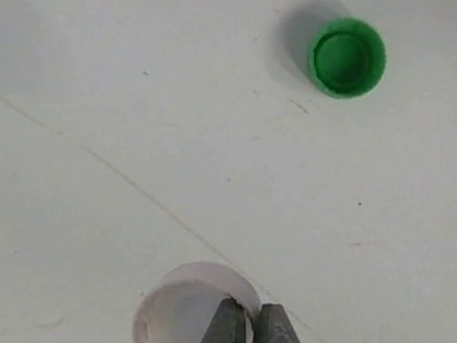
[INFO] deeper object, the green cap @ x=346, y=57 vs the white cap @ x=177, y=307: the green cap
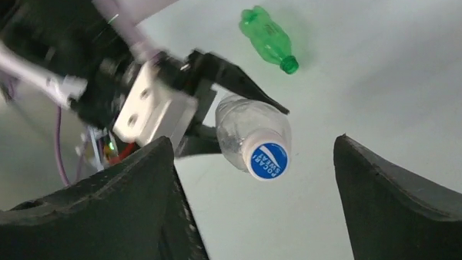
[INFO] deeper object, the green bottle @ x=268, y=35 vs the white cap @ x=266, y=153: the green bottle
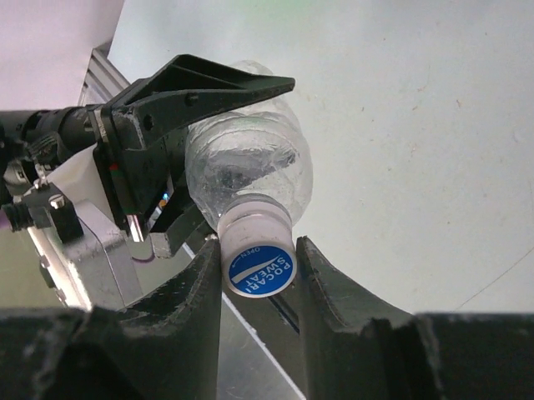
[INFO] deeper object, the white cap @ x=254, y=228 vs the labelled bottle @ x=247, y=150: the labelled bottle
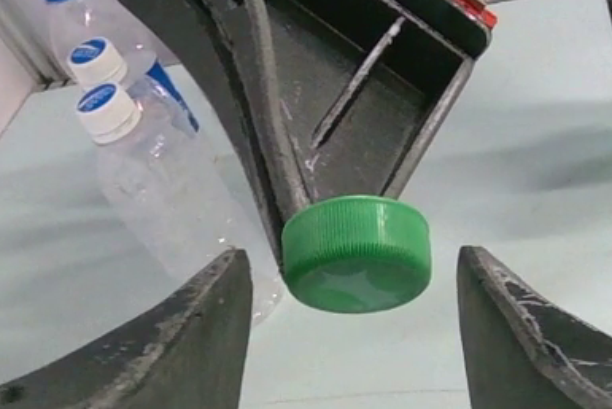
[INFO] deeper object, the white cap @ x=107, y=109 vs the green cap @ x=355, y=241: the white cap
